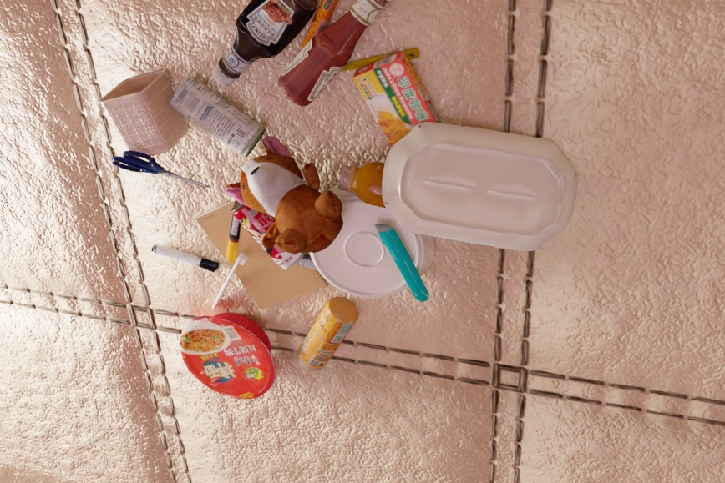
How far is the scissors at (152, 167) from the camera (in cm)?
126.0
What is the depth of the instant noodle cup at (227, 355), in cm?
143.3
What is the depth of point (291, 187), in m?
1.09
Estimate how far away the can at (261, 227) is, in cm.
125.6
